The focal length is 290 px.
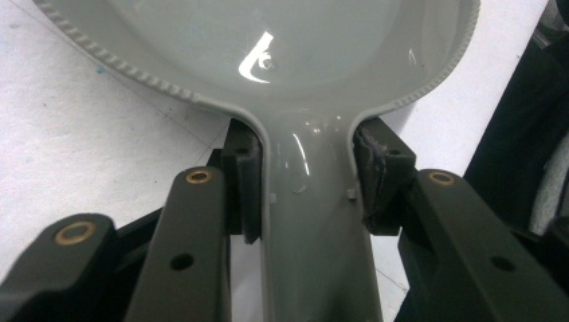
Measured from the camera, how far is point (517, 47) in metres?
0.171

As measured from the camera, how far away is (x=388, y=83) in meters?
0.112

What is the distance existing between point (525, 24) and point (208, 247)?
0.225 m

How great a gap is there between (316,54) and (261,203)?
0.231ft

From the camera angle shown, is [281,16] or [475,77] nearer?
[281,16]

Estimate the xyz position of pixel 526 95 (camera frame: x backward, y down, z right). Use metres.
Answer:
(-0.273, -0.062, 0.229)

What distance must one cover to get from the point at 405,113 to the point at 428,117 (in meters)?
0.013

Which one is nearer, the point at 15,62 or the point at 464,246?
the point at 464,246

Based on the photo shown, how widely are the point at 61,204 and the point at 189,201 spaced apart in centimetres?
6.4

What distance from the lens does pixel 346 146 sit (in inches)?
3.68

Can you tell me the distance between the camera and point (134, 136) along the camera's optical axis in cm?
11.1

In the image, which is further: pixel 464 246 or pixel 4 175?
pixel 4 175

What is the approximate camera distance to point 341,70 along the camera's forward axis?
123 mm

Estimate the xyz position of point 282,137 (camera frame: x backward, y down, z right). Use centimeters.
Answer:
(-9.5, -0.8, -0.1)

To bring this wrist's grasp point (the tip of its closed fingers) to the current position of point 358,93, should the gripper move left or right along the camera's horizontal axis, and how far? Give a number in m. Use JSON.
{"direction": "right", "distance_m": 0.024}

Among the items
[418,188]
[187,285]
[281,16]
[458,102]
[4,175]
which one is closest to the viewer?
[187,285]

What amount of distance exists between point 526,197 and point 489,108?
12.7 cm

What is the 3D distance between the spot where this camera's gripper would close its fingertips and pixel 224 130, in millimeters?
33

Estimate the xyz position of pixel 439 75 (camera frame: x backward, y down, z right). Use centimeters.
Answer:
(-10.5, -3.1, 5.6)

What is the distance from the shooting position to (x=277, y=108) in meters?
0.104

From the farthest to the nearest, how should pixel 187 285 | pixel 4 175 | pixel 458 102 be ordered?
pixel 458 102 → pixel 4 175 → pixel 187 285

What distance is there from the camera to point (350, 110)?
10.2cm

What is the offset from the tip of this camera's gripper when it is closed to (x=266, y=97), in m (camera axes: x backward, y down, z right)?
(-0.002, -0.020, -0.012)

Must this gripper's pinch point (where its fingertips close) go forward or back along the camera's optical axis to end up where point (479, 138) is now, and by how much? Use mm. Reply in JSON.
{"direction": "forward", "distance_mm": 45}

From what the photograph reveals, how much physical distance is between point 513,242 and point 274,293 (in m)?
0.058

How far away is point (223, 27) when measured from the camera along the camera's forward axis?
4.44 inches

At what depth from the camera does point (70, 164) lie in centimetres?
10.3
